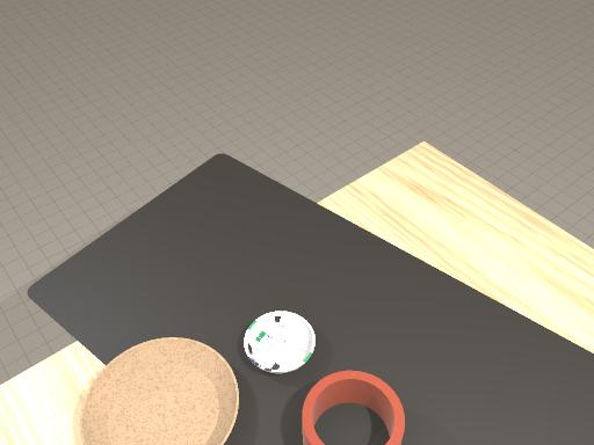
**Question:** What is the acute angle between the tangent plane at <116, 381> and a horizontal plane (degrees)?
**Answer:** Approx. 40 degrees

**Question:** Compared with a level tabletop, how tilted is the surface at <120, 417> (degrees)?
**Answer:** Approx. 0 degrees

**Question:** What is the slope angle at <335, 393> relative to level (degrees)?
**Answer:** Approx. 90 degrees

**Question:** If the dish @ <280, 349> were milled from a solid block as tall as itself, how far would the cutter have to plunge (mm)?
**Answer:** Approx. 14 millimeters

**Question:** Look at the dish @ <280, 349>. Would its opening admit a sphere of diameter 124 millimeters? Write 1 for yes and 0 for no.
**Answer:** 0

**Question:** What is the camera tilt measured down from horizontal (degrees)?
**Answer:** Approx. 46 degrees

